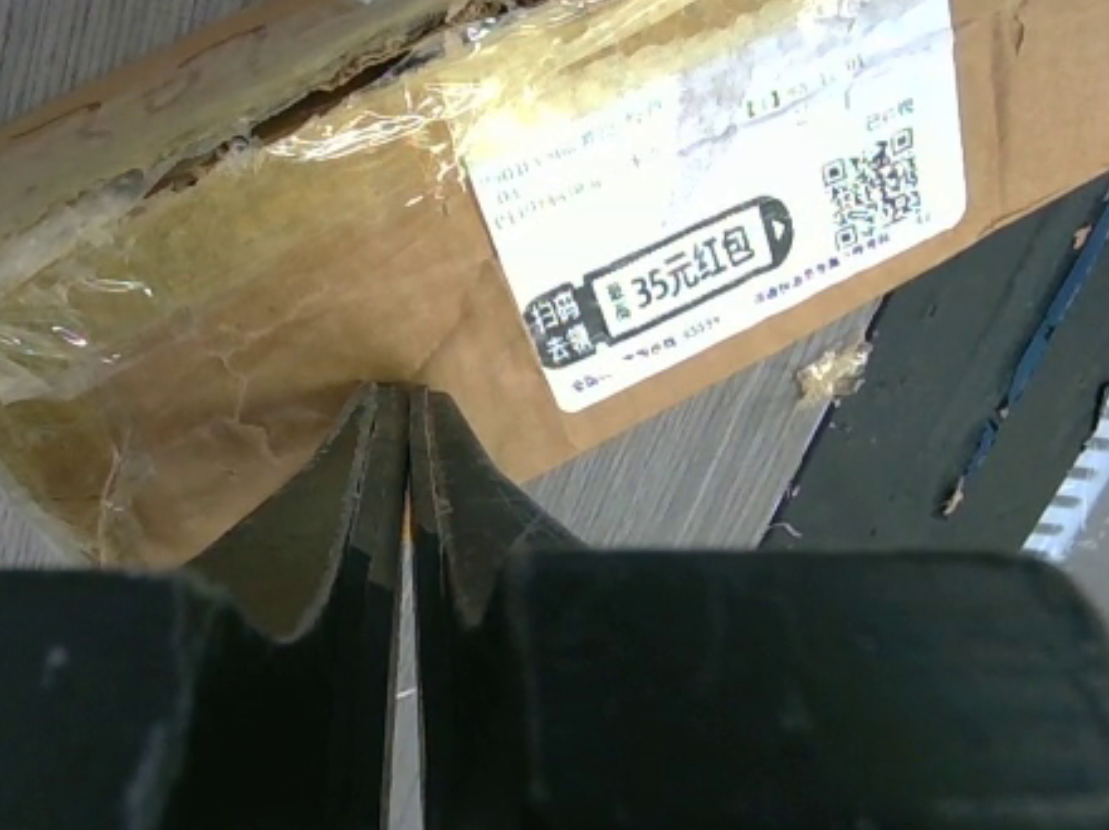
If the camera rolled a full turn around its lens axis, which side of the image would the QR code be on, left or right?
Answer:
right
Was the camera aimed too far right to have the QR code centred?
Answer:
no
